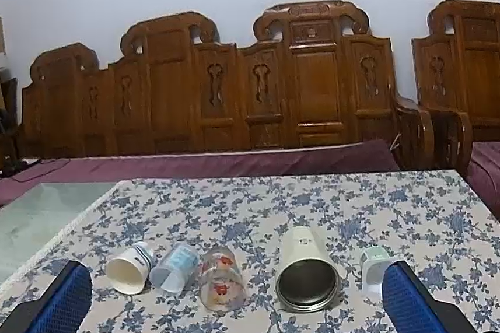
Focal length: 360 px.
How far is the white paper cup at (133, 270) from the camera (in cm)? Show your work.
True size ≈ 6.5 cm
Endpoints: (121, 253), (144, 286)
Apparent size = √((144 − 121)² + (286 − 253)²) = 40 px
Distance = focal length × true size / apparent size = 360 × 6.5 / 40 = 58.5 cm
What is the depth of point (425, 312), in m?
0.083
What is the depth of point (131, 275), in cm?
55.2
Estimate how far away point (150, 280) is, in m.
0.549
